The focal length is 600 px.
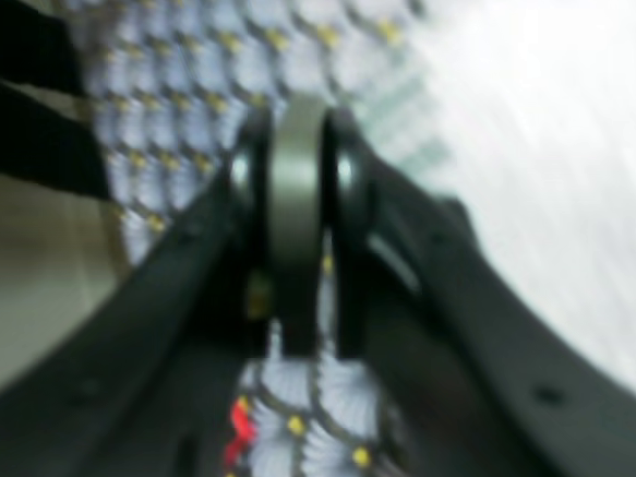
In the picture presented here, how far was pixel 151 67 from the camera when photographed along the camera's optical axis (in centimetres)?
30.5

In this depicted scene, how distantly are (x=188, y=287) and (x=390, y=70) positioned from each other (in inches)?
5.90

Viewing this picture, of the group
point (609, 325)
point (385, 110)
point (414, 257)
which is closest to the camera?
point (414, 257)

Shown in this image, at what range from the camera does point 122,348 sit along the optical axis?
6.5cm

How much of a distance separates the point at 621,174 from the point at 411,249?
0.096m

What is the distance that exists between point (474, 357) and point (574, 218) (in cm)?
11.0

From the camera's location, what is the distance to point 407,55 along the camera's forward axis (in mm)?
200

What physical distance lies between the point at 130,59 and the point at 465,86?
0.676ft

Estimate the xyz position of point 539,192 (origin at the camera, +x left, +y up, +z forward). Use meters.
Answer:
(-0.062, 0.013, 0.167)

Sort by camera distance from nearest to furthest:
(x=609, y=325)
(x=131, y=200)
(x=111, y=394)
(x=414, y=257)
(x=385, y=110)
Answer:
(x=111, y=394) < (x=414, y=257) < (x=609, y=325) < (x=385, y=110) < (x=131, y=200)

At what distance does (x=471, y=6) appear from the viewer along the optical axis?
0.607 ft

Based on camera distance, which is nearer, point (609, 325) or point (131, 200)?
point (609, 325)

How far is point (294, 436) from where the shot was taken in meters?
0.207

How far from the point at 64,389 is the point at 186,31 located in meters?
0.260

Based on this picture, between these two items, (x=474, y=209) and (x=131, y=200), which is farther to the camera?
(x=131, y=200)

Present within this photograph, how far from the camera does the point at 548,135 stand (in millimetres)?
166

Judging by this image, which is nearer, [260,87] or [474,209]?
[474,209]

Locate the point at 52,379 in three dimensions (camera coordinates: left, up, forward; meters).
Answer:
(0.026, -0.014, 0.060)

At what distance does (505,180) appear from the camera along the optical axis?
175 mm

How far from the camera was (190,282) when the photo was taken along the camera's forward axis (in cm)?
7.7

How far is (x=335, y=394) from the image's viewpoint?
0.197 meters

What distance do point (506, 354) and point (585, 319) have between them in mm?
103

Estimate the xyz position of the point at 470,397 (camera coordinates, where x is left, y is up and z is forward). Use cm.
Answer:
(-1.6, -1.7, 6.4)
